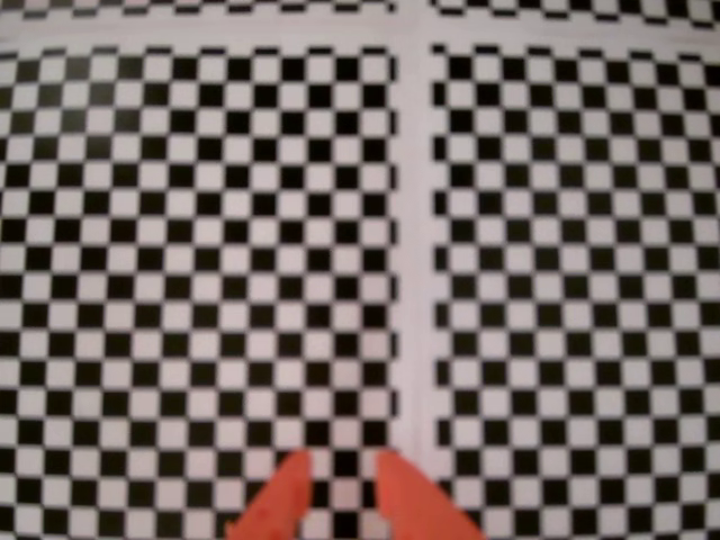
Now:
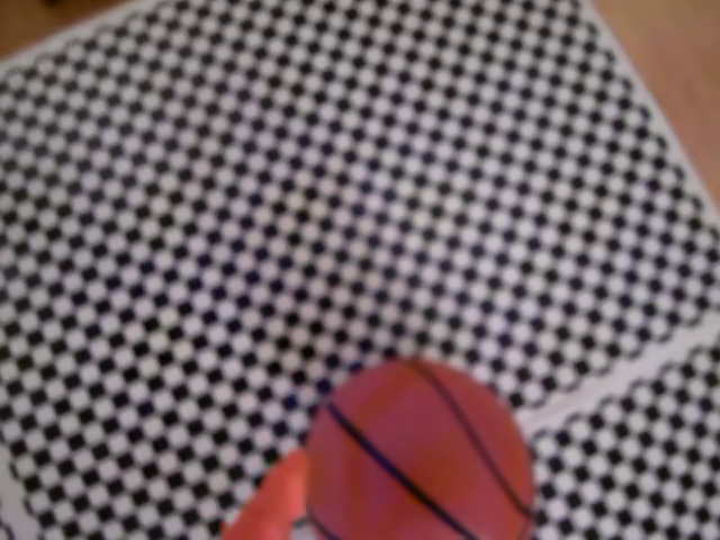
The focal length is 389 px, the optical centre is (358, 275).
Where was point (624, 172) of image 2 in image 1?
out of view
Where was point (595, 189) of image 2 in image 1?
out of view
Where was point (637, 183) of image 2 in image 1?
out of view
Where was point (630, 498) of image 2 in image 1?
out of view
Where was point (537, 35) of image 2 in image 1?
out of view
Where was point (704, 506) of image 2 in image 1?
out of view
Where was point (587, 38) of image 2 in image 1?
out of view
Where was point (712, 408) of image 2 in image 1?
out of view
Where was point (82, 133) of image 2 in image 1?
out of view
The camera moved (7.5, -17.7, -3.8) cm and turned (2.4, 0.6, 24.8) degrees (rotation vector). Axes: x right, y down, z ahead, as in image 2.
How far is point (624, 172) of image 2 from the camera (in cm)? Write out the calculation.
In image 1: out of view, so can't triangulate
Estimated depth ≈ 16.1 cm
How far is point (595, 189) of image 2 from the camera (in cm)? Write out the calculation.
In image 1: out of view, so can't triangulate
Estimated depth ≈ 16.0 cm
